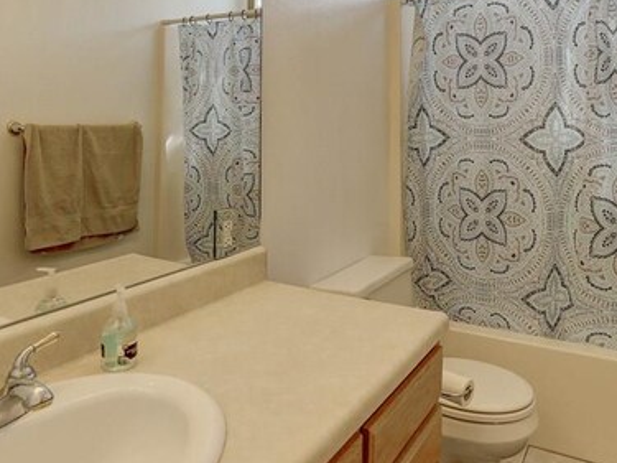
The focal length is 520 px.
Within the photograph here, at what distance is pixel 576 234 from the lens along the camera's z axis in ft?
6.42

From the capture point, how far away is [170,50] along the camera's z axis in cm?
129

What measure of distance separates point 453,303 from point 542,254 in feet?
1.40

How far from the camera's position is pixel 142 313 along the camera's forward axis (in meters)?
1.21

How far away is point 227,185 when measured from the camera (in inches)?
59.8

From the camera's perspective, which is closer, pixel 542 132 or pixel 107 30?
pixel 107 30

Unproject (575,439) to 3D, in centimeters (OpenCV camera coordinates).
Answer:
(101, 77, 201)

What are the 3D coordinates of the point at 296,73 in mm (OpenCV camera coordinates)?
(-36, -510, 1648)

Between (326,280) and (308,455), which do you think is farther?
(326,280)

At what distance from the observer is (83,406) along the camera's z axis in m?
0.87

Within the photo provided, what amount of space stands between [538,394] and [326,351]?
4.46ft

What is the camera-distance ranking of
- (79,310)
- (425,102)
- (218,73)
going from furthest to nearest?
(425,102) → (218,73) → (79,310)

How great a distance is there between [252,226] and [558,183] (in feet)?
3.91

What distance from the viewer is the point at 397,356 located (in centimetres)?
106

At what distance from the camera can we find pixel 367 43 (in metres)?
2.10

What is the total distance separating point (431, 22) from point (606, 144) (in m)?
0.85

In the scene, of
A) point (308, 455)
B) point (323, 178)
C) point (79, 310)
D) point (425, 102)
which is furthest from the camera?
point (425, 102)

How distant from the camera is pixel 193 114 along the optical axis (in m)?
1.40

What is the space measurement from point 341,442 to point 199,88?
0.97 metres

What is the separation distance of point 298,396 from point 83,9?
88 cm

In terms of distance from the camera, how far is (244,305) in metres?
1.39

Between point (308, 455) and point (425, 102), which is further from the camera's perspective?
point (425, 102)

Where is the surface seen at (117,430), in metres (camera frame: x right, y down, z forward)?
(-0.31, 0.32, 0.90)
